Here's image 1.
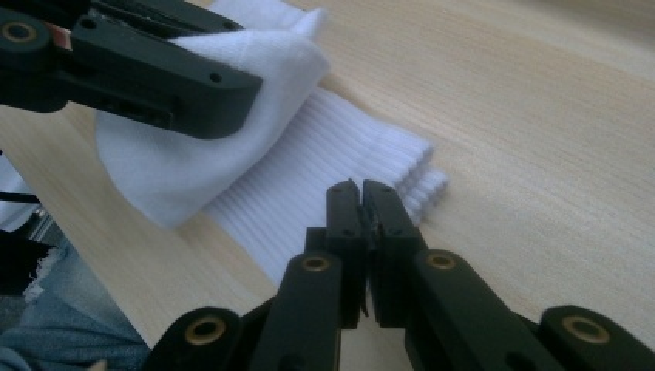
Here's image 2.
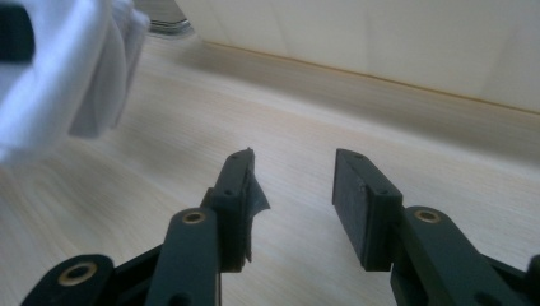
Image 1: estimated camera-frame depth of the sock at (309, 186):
116 millimetres
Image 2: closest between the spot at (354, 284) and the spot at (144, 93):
the spot at (354, 284)
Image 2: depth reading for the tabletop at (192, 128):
192 millimetres
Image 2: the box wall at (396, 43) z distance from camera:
136 millimetres
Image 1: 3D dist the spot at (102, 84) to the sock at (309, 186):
65 millimetres
